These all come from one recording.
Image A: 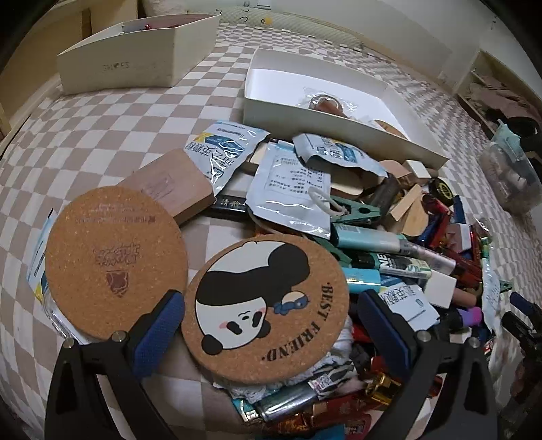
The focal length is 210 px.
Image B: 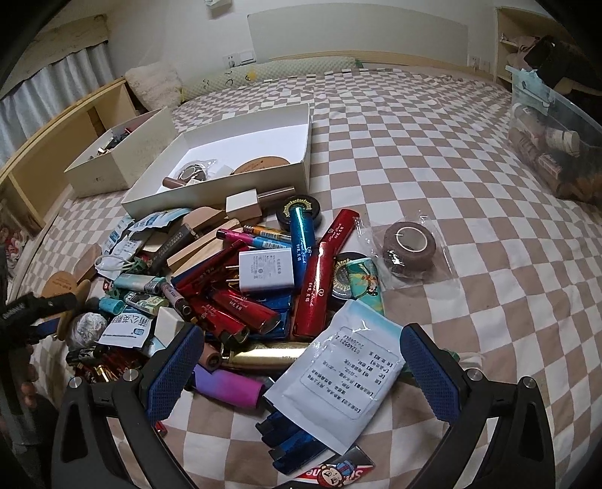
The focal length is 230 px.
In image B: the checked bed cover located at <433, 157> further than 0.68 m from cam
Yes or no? no
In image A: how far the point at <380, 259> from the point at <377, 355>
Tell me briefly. About 0.074 m.
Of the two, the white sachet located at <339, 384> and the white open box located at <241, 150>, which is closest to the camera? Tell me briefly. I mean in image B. The white sachet, I think.
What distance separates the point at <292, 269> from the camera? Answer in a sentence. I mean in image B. I'd say 0.190 m.
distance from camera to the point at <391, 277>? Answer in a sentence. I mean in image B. It's 0.195 m away.
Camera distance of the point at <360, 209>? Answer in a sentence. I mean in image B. Its depth is about 0.254 m.
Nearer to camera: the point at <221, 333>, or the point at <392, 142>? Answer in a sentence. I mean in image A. The point at <221, 333> is closer to the camera.
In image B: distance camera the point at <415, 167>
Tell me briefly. Approximately 0.295 m.
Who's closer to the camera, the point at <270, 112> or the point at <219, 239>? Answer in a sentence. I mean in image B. The point at <219, 239> is closer to the camera.
